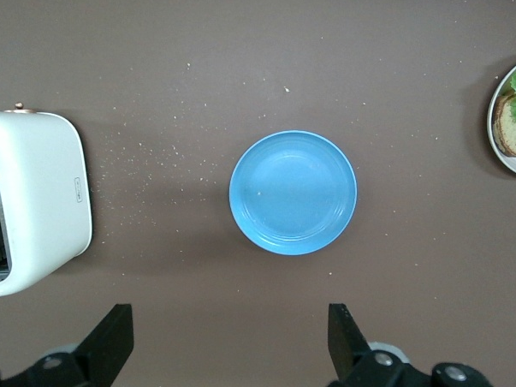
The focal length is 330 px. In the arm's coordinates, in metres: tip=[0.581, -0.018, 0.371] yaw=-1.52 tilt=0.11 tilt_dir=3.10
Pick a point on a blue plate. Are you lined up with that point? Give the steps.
Blue plate: at (293, 189)
Spot straight below the gripper: (248, 178)
Offset right in the picture ≈ 0.071 m
Offset up in the picture ≈ -0.020 m
Picture right, in the arm's axes = (cos(yaw), sin(yaw)) = (cos(-1.52), sin(-1.52)) = (0.051, -0.999)
Picture up, in the arm's axes = (-sin(yaw), cos(yaw)) = (0.999, 0.051)
Move = offset right × picture right + offset up × picture up = 0.071 × (0.051, -0.999) + (-0.020) × (0.999, 0.051) = (-0.016, -0.072) m
New position = tip + move = (0.581, -0.018) + (-0.016, -0.072) = (0.565, -0.090) m
Distance to move = √((-0.016)² + (-0.072)²) = 0.074 m
Lined up (within 0.02 m)? 0.074 ≥ 0.02, so no
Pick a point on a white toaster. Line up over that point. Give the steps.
White toaster: at (33, 223)
Spot straight below the gripper: (248, 178)
Offset right in the picture ≈ -0.255 m
Offset up in the picture ≈ -0.024 m
Picture right, in the arm's axes = (cos(yaw), sin(yaw)) = (cos(-1.52), sin(-1.52)) = (0.051, -0.999)
Picture up, in the arm's axes = (-sin(yaw), cos(yaw)) = (0.999, 0.051)
Move = offset right × picture right + offset up × picture up = -0.255 × (0.051, -0.999) + (-0.024) × (0.999, 0.051) = (-0.037, 0.254) m
New position = tip + move = (0.581, -0.018) + (-0.037, 0.254) = (0.544, 0.236) m
Distance to move = √((-0.037)² + 0.254²) = 0.257 m
Lined up before moving (within 0.02 m)? 0.257 ≥ 0.02, so no
